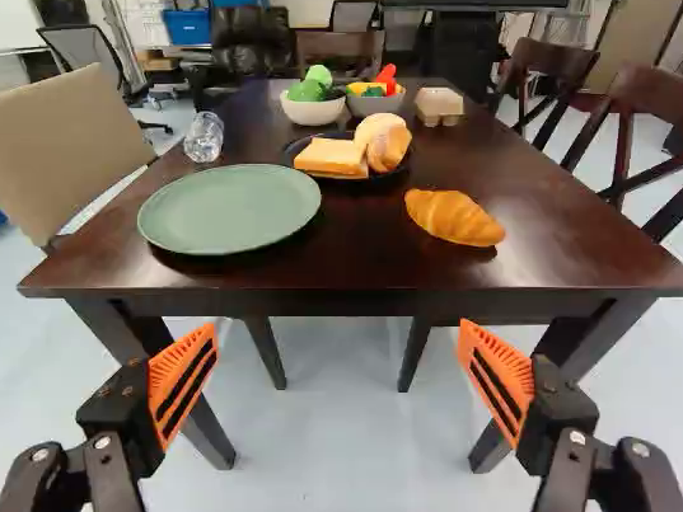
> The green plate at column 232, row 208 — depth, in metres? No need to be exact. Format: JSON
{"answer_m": 0.44}
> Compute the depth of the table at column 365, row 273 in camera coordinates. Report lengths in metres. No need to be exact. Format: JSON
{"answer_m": 0.35}
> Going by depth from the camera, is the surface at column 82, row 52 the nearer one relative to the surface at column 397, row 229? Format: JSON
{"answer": false}
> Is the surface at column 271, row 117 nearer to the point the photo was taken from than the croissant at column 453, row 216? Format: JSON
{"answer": false}
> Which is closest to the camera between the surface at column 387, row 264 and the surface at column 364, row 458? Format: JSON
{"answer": "surface at column 387, row 264"}
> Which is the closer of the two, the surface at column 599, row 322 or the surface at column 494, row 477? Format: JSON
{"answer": "surface at column 599, row 322"}
